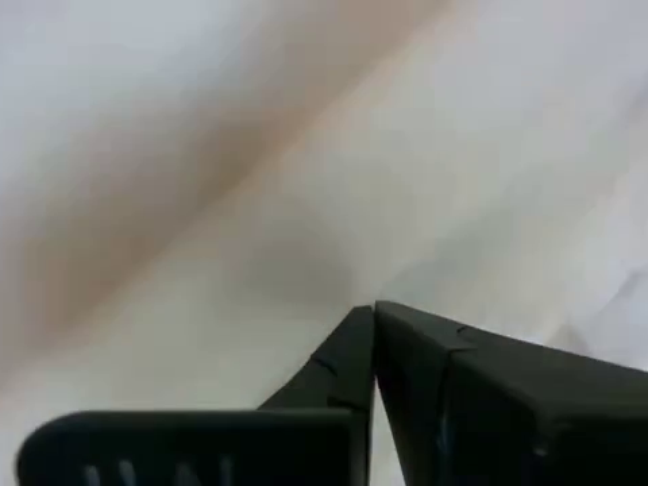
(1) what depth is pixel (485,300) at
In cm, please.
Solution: 14.5 cm.
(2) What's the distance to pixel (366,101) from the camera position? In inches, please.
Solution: 4.9 in.
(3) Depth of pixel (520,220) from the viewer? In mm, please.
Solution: 142 mm.
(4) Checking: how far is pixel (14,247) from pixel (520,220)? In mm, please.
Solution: 147 mm.
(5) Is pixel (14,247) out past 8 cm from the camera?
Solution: Yep.
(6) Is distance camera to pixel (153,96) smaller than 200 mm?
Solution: Yep.
